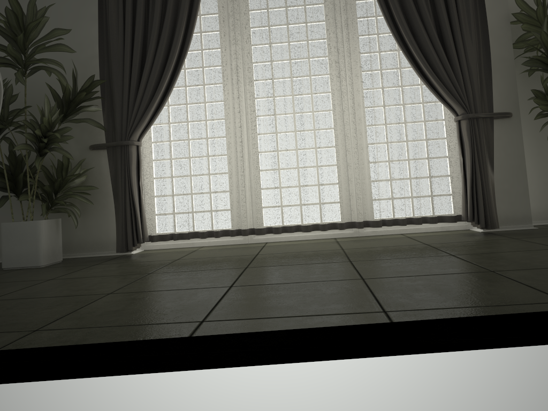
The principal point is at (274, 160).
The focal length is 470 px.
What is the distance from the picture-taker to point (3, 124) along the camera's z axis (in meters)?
3.53

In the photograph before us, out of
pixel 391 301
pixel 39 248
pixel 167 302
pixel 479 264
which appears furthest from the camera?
pixel 39 248

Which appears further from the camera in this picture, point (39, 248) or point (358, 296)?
point (39, 248)

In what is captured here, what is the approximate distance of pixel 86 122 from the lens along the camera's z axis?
3.92 metres

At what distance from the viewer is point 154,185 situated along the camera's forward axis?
4062 millimetres

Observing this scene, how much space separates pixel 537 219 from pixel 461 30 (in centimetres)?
182

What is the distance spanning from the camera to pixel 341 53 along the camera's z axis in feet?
13.4

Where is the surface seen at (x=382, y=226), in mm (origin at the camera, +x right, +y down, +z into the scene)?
(919, 551, 3988)

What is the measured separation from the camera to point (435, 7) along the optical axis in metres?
3.86

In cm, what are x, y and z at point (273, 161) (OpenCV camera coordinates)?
(-1, 0, 398)

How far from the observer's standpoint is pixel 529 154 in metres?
4.24

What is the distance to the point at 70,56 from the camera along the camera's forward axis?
4284mm

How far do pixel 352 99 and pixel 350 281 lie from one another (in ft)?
7.03

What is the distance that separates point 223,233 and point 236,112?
1.05 metres

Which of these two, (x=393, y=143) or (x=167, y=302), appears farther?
(x=393, y=143)

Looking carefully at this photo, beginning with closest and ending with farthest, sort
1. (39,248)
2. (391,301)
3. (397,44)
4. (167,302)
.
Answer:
(391,301) → (167,302) → (39,248) → (397,44)

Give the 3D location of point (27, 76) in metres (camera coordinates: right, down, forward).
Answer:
(-1.89, -0.65, 3.61)

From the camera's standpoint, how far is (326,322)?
149cm

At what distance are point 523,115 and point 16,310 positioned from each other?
13.7 feet

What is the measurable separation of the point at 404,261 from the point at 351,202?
1.41 m

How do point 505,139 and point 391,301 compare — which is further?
point 505,139

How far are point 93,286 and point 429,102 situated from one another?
291 cm

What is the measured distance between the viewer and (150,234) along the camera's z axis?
4099mm
